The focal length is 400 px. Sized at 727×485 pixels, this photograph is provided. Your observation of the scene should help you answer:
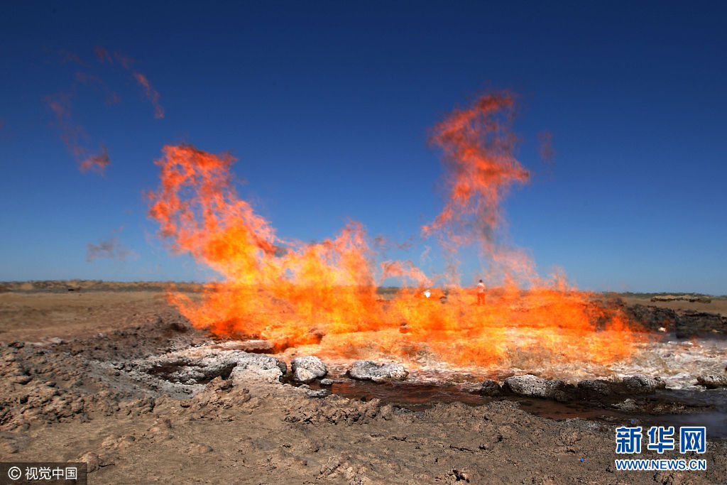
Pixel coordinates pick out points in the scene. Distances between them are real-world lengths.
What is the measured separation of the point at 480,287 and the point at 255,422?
64.1 ft

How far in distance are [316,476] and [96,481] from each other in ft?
7.89

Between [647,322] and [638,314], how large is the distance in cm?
195

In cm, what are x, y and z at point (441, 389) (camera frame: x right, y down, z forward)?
(200, 375, 1025)

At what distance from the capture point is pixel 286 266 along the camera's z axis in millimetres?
18297

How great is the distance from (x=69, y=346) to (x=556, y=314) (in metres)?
22.6

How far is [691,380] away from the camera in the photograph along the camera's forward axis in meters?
10.7

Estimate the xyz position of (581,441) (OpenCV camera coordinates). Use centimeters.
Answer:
(335, 305, 616)

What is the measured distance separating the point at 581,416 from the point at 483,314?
13.5m

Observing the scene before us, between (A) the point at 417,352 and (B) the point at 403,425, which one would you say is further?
(A) the point at 417,352

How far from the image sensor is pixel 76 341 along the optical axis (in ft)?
42.5

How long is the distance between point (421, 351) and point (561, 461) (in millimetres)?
8333

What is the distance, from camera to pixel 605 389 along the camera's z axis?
32.4 ft

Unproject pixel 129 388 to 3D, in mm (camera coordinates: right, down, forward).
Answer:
(-5368, 3340, 9219)

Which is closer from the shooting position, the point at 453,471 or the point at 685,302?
the point at 453,471

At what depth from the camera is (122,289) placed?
1848 inches

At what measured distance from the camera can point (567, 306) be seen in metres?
24.0

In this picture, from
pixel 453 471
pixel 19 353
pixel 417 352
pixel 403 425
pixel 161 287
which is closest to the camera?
pixel 453 471

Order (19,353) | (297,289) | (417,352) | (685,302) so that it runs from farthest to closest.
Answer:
1. (685,302)
2. (297,289)
3. (417,352)
4. (19,353)

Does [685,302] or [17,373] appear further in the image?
[685,302]

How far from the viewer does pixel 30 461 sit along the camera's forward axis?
4984 millimetres

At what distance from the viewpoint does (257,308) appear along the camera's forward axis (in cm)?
2312

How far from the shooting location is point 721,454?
564 centimetres
